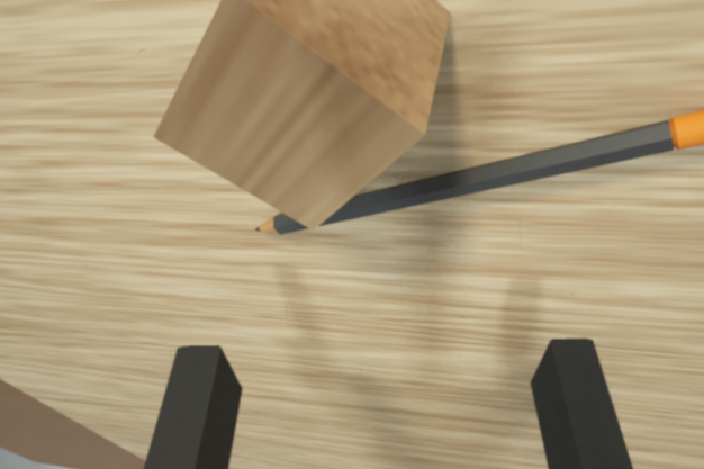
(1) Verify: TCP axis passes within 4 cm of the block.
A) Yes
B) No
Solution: B
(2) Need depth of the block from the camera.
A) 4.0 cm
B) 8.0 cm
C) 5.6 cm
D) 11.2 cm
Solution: B
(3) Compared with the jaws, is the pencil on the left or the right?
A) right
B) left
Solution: A
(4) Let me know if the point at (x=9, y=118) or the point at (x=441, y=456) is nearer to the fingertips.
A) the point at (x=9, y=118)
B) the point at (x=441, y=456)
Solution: A
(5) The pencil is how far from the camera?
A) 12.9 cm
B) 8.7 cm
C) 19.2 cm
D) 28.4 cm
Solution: A
